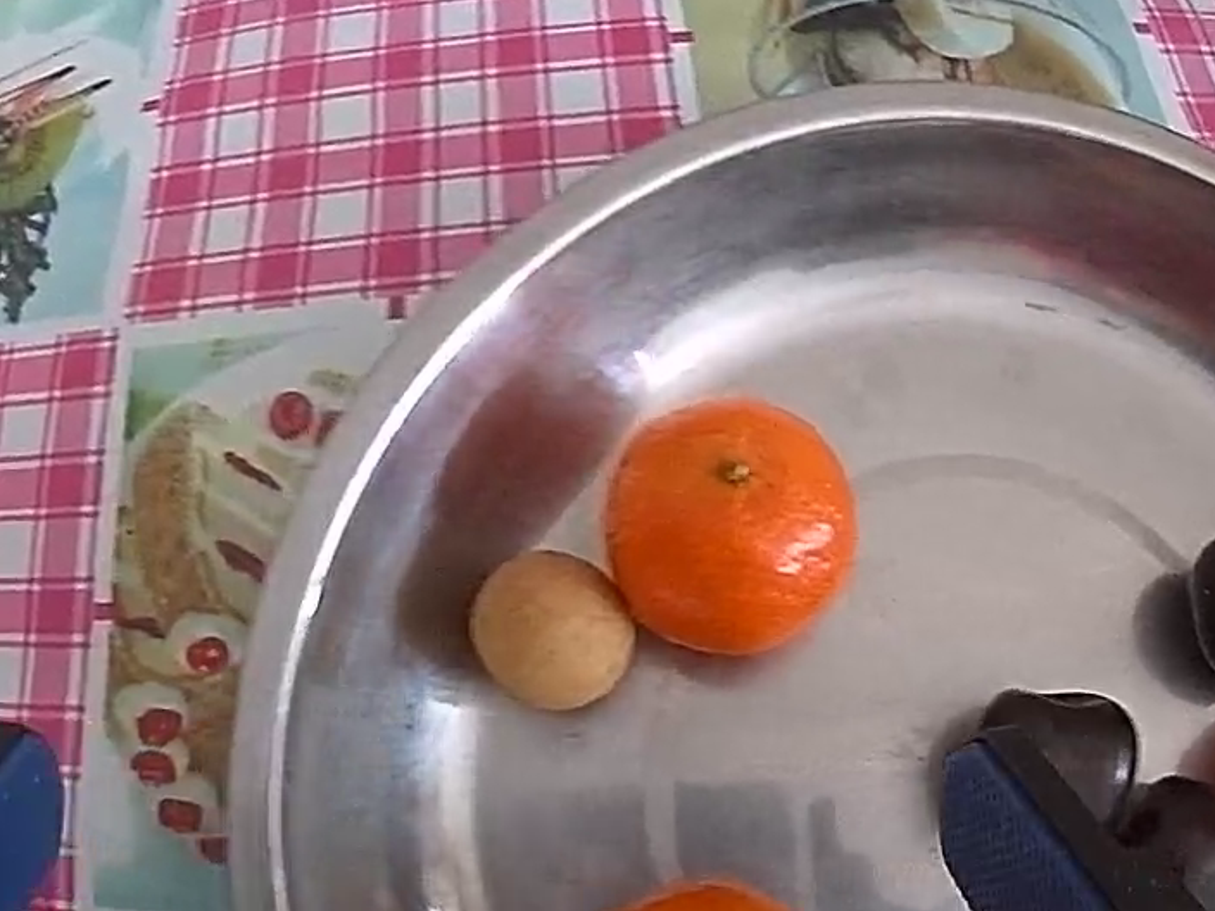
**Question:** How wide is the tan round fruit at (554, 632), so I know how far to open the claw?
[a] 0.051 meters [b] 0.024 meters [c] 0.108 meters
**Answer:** [b] 0.024 meters

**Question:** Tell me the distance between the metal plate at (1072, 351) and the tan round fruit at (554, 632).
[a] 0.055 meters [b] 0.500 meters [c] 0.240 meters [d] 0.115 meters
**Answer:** [d] 0.115 meters

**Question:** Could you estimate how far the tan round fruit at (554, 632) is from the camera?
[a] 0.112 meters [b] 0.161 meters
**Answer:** [b] 0.161 meters

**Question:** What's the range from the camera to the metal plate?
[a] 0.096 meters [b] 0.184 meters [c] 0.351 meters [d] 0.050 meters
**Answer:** [b] 0.184 meters

